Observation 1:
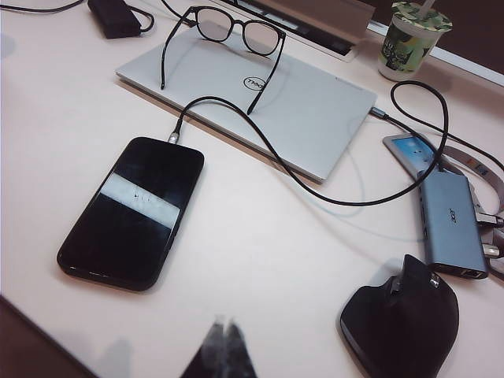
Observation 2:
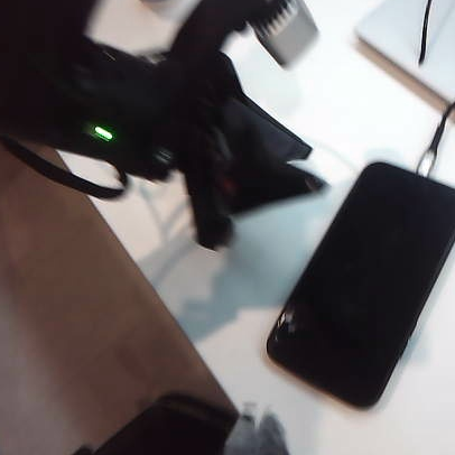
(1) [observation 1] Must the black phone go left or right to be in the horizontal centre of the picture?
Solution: right
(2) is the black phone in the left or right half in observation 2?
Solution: right
